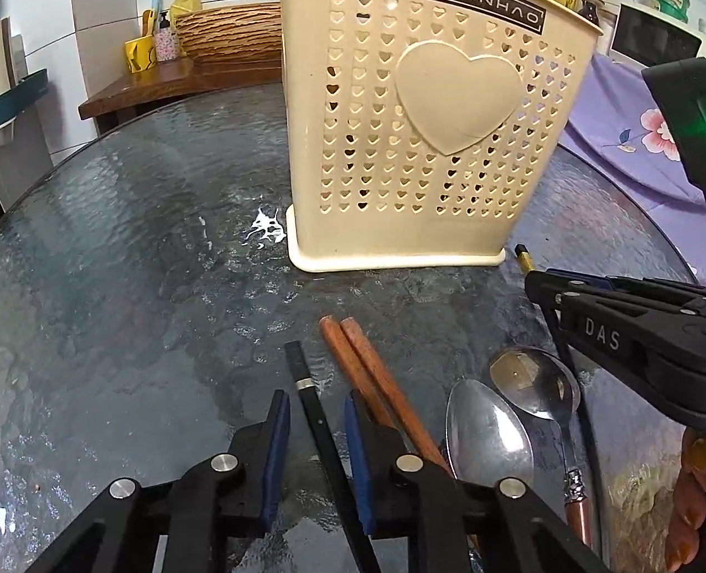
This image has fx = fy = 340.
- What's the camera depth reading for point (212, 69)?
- about 55.7 cm
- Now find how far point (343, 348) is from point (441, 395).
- about 4.7 cm
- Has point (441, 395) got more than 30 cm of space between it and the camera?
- no
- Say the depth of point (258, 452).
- about 7.7 cm
